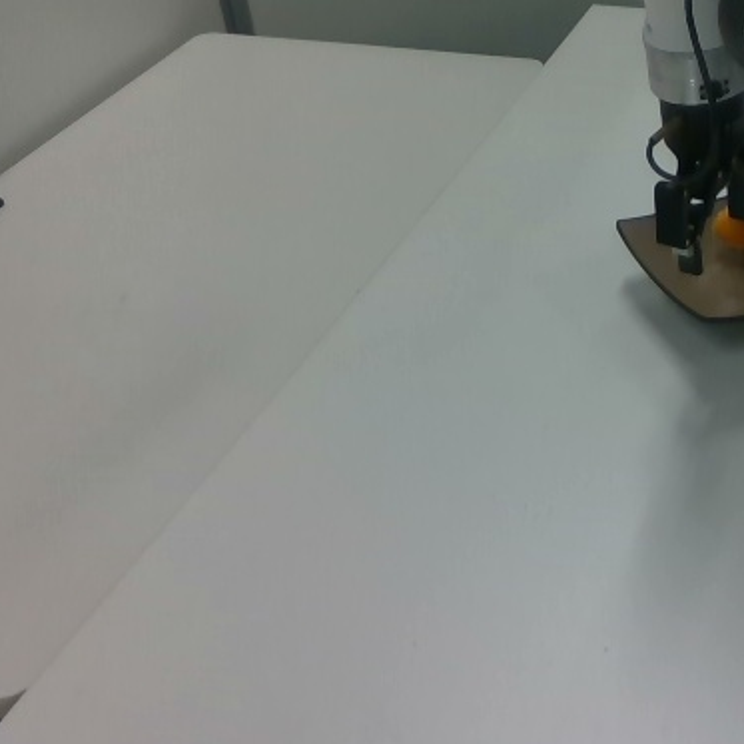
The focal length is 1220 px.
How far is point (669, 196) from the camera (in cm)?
103.2
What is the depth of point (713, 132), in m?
1.01
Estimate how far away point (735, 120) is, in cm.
101.4
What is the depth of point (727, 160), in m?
1.07
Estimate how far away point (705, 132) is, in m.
1.01
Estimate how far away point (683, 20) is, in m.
0.95
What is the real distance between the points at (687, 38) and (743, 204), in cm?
22.8
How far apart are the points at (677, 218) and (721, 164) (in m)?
0.07
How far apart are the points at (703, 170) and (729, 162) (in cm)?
3.9
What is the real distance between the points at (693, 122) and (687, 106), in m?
0.02
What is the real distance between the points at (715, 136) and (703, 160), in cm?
3.0
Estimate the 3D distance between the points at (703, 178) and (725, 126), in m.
0.06
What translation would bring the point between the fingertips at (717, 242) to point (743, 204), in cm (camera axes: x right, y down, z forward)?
2.6, -3.6, 1.1
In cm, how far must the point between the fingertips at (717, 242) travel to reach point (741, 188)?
5.5
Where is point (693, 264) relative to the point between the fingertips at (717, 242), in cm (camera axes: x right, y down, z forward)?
-2.8, 2.3, -4.2
